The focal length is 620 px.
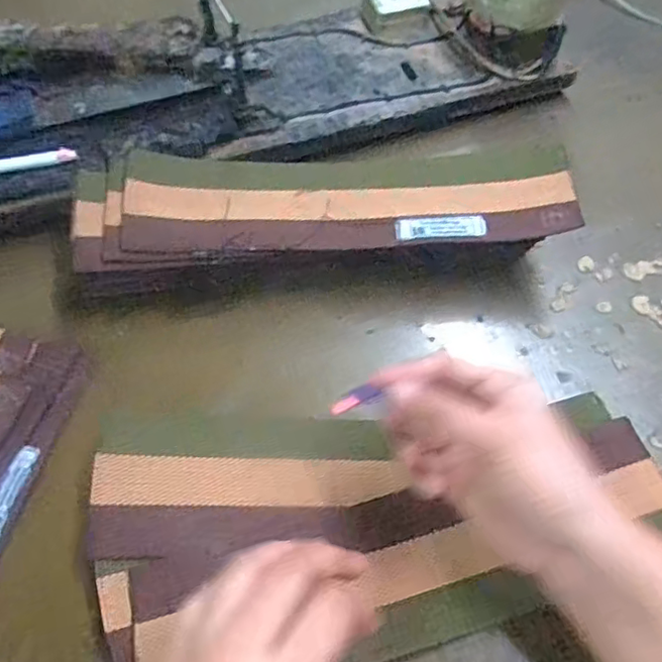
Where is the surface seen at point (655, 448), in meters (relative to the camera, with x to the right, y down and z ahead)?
(0.190, 0.069, 0.362)

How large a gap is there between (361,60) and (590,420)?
0.34 m

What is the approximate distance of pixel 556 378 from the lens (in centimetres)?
38.5

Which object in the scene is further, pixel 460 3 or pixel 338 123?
pixel 460 3

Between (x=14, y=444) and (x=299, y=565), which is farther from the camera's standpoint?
(x=14, y=444)

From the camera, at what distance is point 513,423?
11.14 inches

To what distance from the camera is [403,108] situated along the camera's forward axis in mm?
482

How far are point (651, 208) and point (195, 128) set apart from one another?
13.59 inches

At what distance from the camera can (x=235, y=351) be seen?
15.70 inches

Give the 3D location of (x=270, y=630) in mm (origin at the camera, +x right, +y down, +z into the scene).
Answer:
(-22, 111, 229)

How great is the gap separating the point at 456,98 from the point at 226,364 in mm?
279

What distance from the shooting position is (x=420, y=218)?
0.40 meters

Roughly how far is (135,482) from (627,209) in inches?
15.62

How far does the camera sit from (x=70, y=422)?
368 mm

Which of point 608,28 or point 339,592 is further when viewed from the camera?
point 608,28

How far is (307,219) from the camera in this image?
15.81 inches

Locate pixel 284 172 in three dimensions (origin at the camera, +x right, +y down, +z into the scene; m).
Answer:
(-0.032, -0.108, 0.420)

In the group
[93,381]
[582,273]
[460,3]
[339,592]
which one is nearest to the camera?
[339,592]

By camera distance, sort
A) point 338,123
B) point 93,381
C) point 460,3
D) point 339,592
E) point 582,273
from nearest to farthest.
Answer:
point 339,592 < point 93,381 < point 582,273 < point 338,123 < point 460,3

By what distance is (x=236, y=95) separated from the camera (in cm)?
44.8

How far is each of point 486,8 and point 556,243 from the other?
0.641ft

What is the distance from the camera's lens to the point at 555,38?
0.49 meters

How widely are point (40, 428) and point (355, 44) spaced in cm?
39.0
